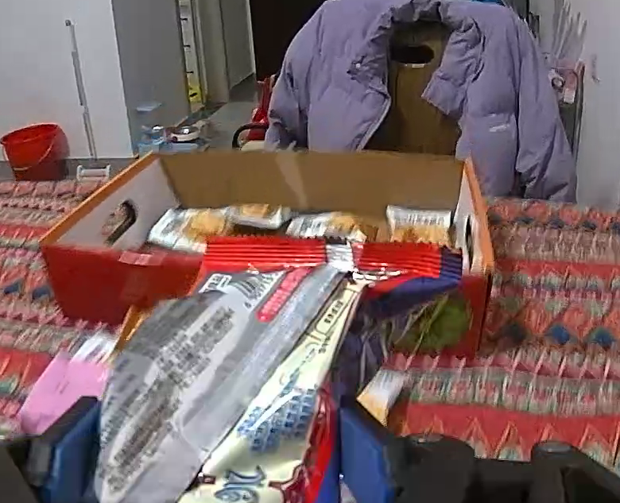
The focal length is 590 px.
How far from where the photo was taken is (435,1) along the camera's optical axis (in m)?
1.08

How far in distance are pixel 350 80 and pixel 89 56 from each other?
202.3 centimetres

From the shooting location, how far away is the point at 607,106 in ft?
5.08

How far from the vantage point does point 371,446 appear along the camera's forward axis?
103 mm

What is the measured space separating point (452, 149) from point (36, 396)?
1.04 metres

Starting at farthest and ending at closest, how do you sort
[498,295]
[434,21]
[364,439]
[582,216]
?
[434,21] → [582,216] → [498,295] → [364,439]

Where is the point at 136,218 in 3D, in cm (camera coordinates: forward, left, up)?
(55.5, 16.7, 3.2)

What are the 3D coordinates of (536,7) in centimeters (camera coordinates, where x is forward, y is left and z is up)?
(244.7, -108.6, 112.0)

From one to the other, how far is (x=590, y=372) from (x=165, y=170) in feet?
1.51

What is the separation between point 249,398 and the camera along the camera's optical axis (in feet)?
0.39

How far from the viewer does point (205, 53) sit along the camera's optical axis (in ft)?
12.71

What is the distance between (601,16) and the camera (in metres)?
1.55

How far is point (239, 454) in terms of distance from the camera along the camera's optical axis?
110 millimetres

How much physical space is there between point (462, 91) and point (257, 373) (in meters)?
1.11

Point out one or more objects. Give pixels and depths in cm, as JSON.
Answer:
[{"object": "silver-red snack bag", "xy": [216, 411], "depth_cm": 11.6}]

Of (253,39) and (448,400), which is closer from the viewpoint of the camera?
(448,400)

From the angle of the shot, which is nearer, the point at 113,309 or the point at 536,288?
the point at 113,309

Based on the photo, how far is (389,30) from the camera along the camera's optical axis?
1.14 m
